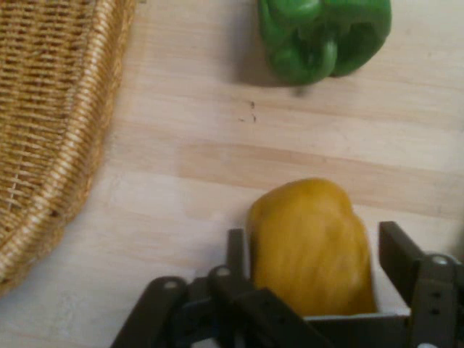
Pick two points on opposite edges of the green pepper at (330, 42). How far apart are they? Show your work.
Physical size ≈ 6.2 cm
Edge pixels: (263, 42), (383, 42)
Apparent size = 383 − 263 = 120 px
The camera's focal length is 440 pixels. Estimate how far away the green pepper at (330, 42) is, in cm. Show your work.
Distance from the camera = focal length × physical size ÷ apparent size = 440 × 6.2 ÷ 120 = 22.7 cm
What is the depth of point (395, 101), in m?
0.244
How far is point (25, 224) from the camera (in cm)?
18.7
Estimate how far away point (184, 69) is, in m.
0.261
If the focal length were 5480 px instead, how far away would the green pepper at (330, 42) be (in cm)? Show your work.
Distance from the camera = focal length × physical size ÷ apparent size = 5480 × 6.2 ÷ 120 = 283.1 cm
